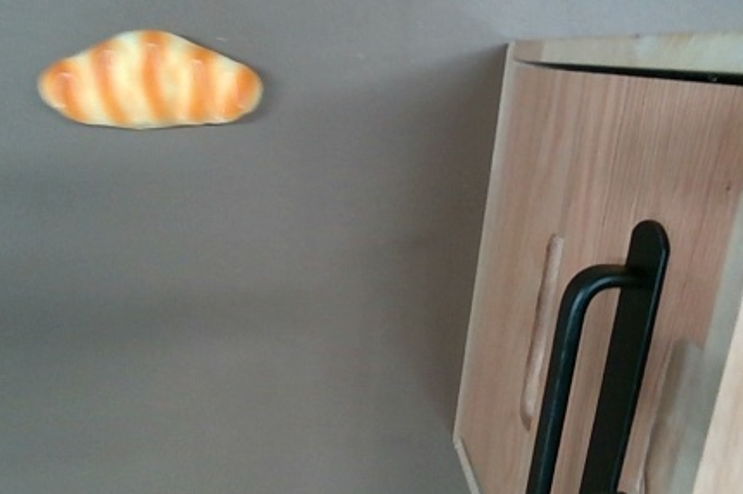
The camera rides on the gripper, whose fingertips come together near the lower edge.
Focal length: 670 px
Q: Which way to the striped orange bread roll from the tool tip, left or right?
A: left
Q: Homework: given the wrist camera view, must the robot's hand move up or down to point directly at the striped orange bread roll?
A: up
Q: How far into the scene is the striped orange bread roll, counting from the camera? A rough figure will do.
A: 429mm
